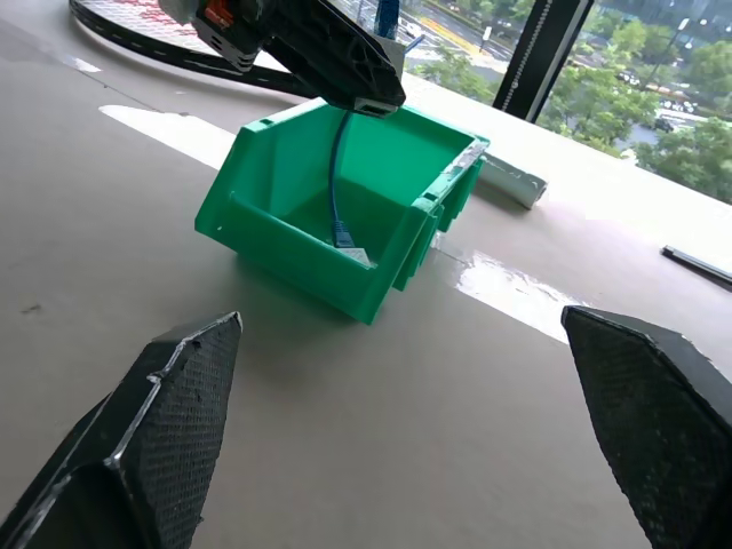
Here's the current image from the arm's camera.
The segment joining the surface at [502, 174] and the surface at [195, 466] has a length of 42.6 centimetres.
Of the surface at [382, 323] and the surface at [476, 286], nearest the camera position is the surface at [382, 323].
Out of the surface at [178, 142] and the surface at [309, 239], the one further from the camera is the surface at [178, 142].
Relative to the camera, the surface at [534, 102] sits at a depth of 82.4 centimetres.
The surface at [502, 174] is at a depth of 44.4 centimetres.
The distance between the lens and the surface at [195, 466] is 7.6 centimetres.
